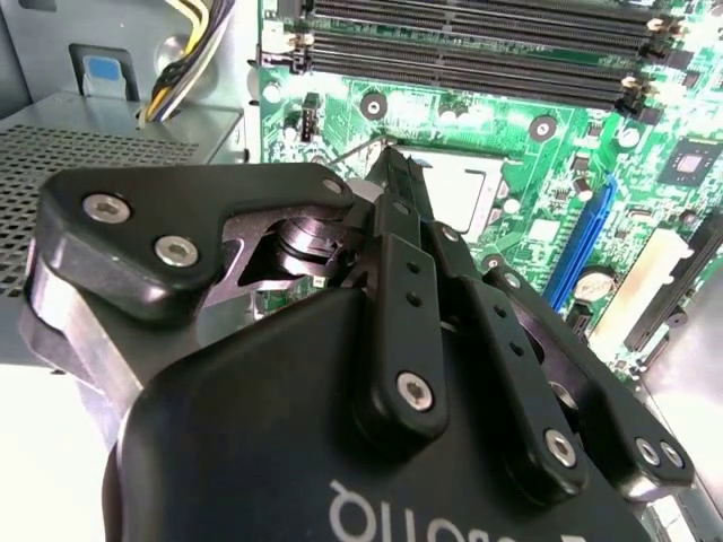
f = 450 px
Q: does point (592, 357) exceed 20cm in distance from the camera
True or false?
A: False.
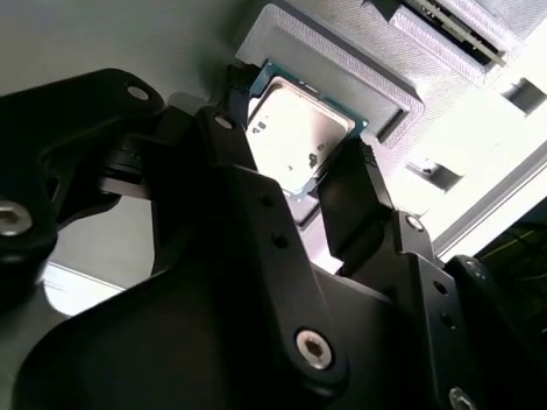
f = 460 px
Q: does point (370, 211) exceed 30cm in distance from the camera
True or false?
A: False.
